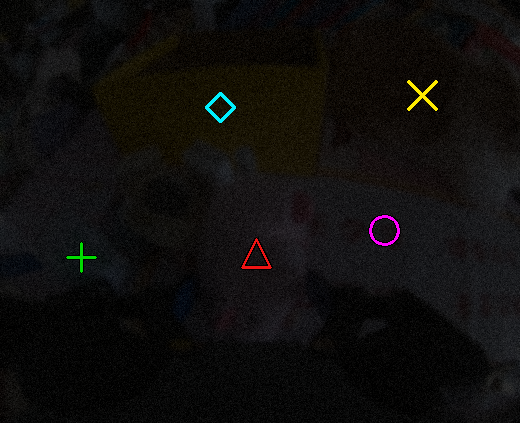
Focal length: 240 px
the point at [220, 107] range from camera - 198 millimetres.
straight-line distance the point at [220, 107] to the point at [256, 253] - 138 millimetres.
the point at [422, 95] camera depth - 218 millimetres.
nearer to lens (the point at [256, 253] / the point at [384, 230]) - The point at [256, 253].
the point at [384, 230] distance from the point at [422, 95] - 187 millimetres.
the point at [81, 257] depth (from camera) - 131 millimetres.
